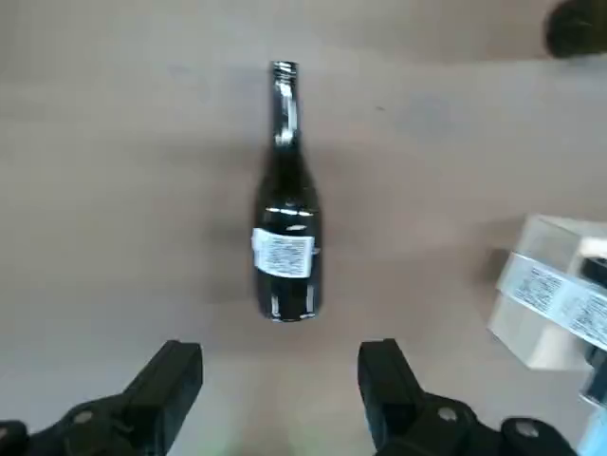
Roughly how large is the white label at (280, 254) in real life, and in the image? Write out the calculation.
Physical span ≈ 6.8 cm
Opposite edges: (253, 250), (311, 259)
Span in the image = √((311 - 253)² + (259 - 250)²) = 59 px
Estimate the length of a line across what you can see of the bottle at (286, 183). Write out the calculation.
Physical span ≈ 29.3 cm
Opposite edges: (286, 62), (286, 321)
Span in the image = 321 - 62 = 259 px
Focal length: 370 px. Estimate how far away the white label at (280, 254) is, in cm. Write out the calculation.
Distance from the camera = focal length × physical span / span in the image = 370 × 6.8 / 59 = 42.6 cm
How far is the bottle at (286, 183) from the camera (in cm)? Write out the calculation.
Distance from the camera = focal length × physical span / span in the image = 370 × 29.3 / 259 = 41.9 cm
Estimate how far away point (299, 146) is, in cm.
41.0
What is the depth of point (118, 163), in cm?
43.2
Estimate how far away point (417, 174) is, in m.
0.492
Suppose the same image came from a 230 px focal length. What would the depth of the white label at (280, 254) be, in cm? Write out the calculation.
Distance from the camera = focal length × physical span / span in the image = 230 × 6.8 / 59 = 26.5 cm
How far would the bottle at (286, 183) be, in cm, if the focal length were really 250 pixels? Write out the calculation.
Distance from the camera = focal length × physical span / span in the image = 250 × 29.3 / 259 = 28.3 cm
